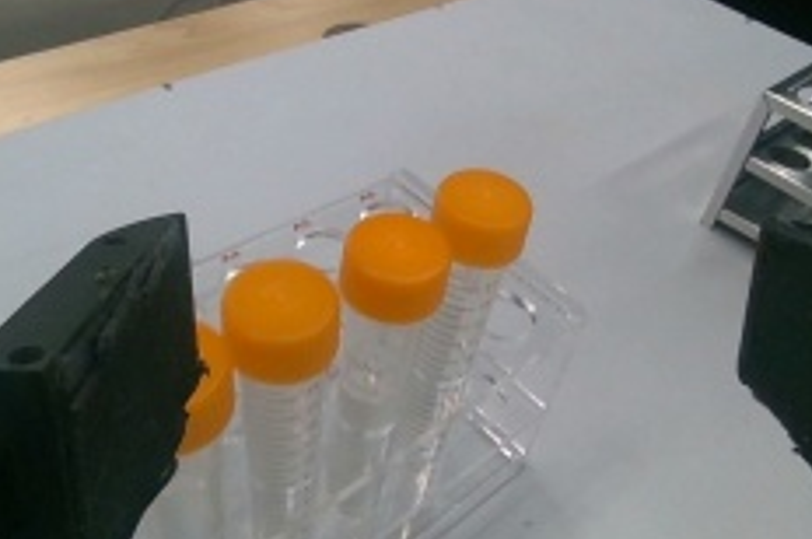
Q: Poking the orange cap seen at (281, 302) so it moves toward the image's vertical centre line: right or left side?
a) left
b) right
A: a) left
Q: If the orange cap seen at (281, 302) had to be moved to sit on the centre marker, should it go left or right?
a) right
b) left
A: a) right
